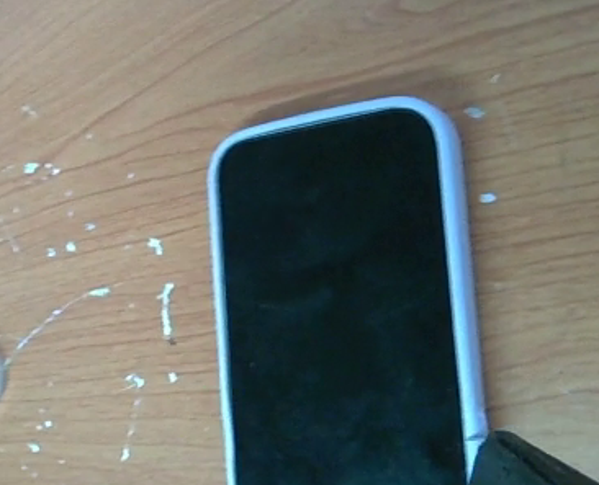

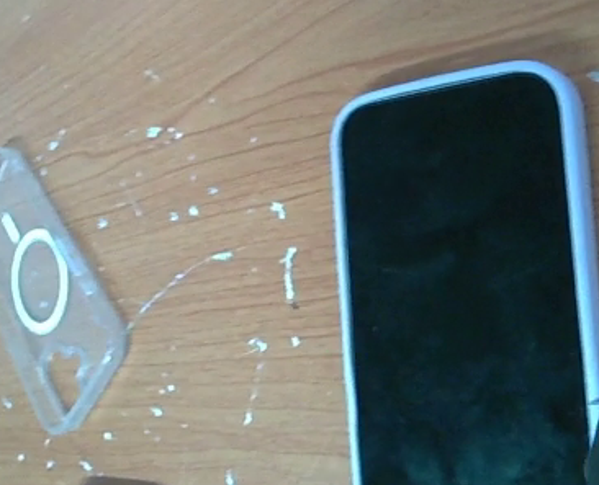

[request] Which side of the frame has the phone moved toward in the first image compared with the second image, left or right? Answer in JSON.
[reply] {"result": "left"}
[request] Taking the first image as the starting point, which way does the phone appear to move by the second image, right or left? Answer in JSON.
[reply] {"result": "right"}
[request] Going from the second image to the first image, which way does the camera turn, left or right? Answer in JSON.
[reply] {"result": "right"}
